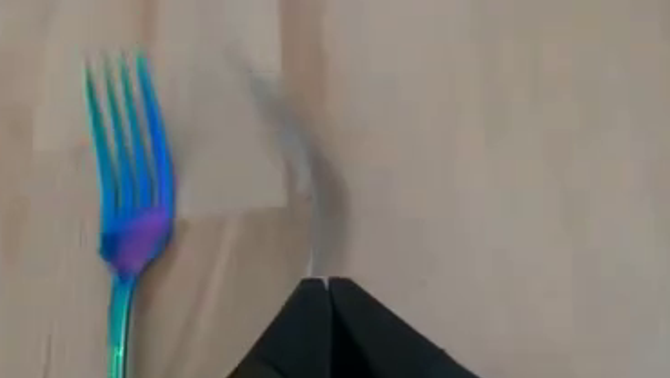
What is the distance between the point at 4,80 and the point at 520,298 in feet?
0.613

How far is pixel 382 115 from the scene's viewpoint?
0.170 m

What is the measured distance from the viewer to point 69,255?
6.63 inches

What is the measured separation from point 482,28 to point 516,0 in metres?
0.013

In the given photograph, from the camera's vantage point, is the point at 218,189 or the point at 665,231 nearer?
the point at 665,231

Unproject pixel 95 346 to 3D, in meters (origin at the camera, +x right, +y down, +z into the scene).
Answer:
(-0.066, 0.043, 0.156)

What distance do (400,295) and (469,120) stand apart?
5.2 centimetres

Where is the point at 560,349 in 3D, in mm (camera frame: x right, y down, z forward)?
(51, 37, 138)

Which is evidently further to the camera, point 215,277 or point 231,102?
point 231,102

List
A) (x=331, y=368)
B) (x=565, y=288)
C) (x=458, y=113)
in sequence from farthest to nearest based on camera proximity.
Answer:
(x=458, y=113) → (x=565, y=288) → (x=331, y=368)

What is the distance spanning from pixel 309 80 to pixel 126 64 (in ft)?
0.216

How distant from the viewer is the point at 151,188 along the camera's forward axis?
6.65 inches

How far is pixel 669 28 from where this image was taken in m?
0.166

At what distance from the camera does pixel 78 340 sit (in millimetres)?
157

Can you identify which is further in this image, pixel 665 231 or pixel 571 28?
pixel 571 28

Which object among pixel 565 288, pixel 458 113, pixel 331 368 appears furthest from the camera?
pixel 458 113

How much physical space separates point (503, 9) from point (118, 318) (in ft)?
0.461

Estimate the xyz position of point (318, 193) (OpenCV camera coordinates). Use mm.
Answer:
(-5, 1, 162)

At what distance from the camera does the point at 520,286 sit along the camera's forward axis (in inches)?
5.73

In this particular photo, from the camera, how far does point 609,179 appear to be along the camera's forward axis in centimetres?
15.2

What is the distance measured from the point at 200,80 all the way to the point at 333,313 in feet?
0.389

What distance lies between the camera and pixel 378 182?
162 millimetres

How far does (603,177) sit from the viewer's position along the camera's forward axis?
0.153 meters
